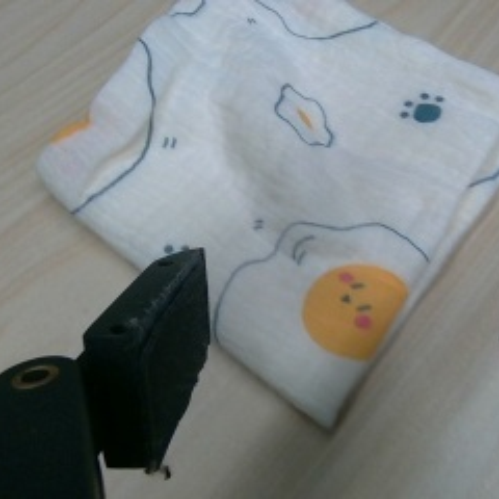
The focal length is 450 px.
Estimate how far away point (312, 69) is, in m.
0.19
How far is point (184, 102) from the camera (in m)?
0.18
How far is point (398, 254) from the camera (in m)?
0.16
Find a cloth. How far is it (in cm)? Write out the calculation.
Location: (294, 165)
Opposite edges: (130, 54), (439, 269)
Span in pixels = √((439 - 130)² + (269 - 54)²) = 376 px
Physical span ≈ 14.6 cm
Distance from the camera = focal length · physical span / span in pixels = 450 · 14.6 / 376 = 17.5 cm
